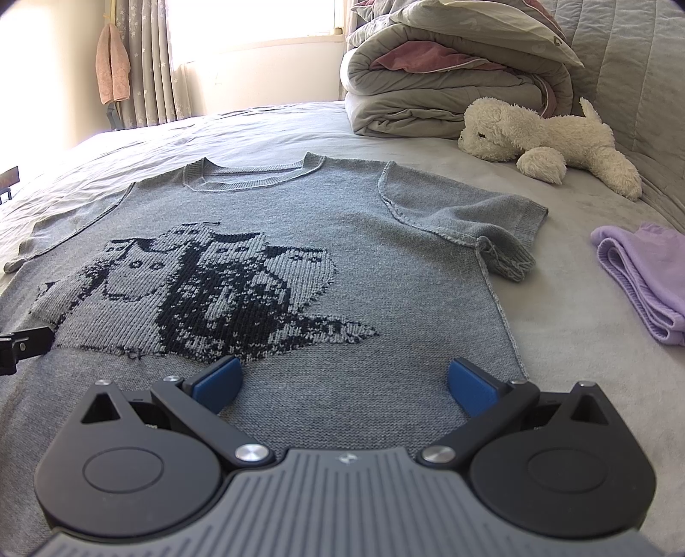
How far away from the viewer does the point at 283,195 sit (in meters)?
0.320

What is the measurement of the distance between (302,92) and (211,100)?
0.754 metres

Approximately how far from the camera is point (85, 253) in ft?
0.786

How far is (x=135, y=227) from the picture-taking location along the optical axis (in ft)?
0.913

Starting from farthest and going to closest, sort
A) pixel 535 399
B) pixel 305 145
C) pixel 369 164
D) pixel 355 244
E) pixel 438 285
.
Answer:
pixel 305 145 → pixel 369 164 → pixel 355 244 → pixel 438 285 → pixel 535 399

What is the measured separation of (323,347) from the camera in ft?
0.512

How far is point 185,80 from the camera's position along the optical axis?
192.7 centimetres

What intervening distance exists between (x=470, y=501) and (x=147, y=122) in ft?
9.622

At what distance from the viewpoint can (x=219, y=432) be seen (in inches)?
2.52

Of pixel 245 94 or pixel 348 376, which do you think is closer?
pixel 348 376

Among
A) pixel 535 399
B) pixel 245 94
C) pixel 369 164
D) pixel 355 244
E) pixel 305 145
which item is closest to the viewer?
pixel 535 399

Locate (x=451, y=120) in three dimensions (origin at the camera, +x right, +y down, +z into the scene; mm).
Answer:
(221, -341, 578)

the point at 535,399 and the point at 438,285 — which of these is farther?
the point at 438,285

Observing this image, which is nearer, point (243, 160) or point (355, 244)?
point (355, 244)

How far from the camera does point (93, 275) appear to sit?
0.203 meters

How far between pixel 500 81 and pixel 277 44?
83.54 inches

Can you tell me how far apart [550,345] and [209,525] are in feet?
0.594

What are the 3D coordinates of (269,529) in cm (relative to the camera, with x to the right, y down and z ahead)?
(-1.2, 3.9, 3.8)

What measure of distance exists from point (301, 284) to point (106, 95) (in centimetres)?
273.6

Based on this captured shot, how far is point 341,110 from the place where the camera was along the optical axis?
98.6 cm

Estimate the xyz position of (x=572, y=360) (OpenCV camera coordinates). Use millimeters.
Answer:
(126, 43, 140)

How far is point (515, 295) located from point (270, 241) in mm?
185

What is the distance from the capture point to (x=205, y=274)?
0.207 meters
